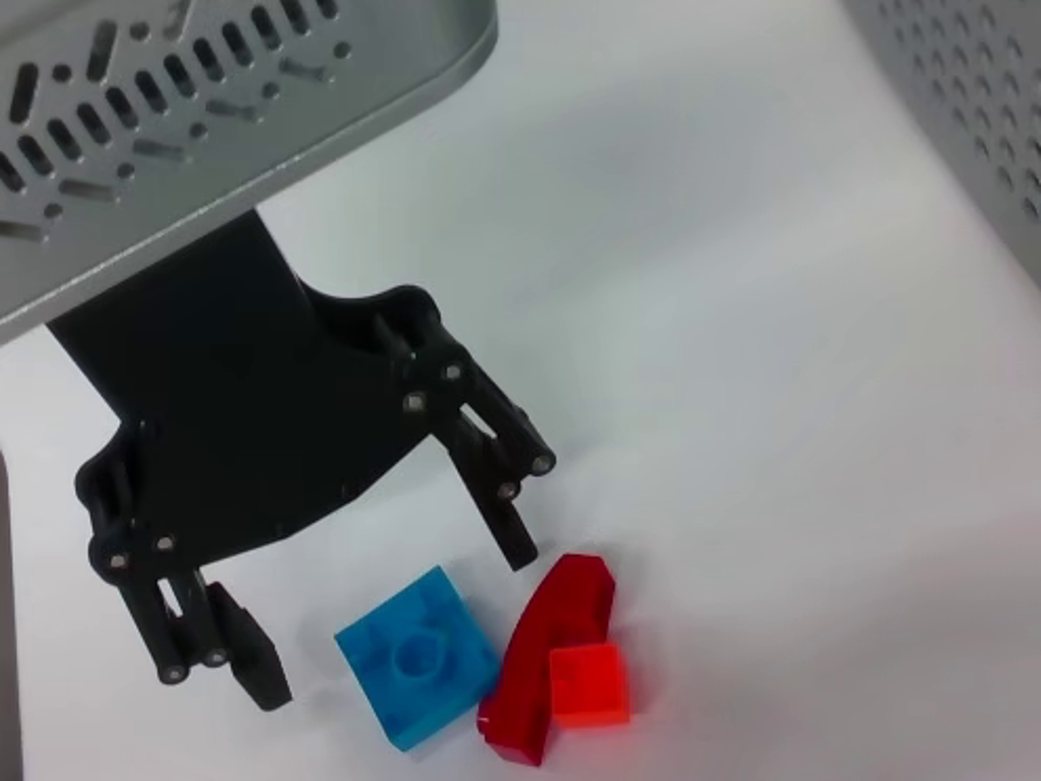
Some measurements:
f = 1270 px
Distance (the small bright red block located at (592, 685), the dark red block located at (538, 660)) = 0.5 inches
the small bright red block located at (592, 685) breadth = 0.7 inches
sensor-to-small bright red block located at (592, 685) distance = 11.2 inches
